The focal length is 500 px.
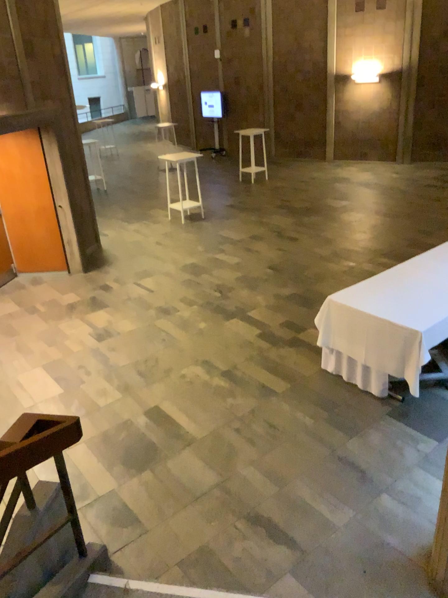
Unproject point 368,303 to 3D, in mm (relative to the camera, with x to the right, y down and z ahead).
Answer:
(1185, 91, 4055)

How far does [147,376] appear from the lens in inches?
181

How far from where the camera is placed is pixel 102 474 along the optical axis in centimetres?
350

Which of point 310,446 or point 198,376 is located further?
point 198,376

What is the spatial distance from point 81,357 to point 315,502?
2.78 meters

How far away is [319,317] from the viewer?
440 centimetres

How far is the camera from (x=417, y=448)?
3.52 m

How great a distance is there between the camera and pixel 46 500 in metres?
2.68

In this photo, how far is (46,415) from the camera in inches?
102

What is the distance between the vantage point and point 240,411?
405cm

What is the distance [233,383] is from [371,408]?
118cm

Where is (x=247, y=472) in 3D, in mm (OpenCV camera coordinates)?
(168, 1236, 3439)

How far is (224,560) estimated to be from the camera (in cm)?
282

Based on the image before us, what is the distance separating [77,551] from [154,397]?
1.68 meters

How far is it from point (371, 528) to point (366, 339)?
1488 mm

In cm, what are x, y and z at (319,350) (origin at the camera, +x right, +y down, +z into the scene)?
(89, 53, 457)

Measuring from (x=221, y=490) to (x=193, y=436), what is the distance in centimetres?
59

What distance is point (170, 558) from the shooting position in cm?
287

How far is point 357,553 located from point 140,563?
48.5 inches
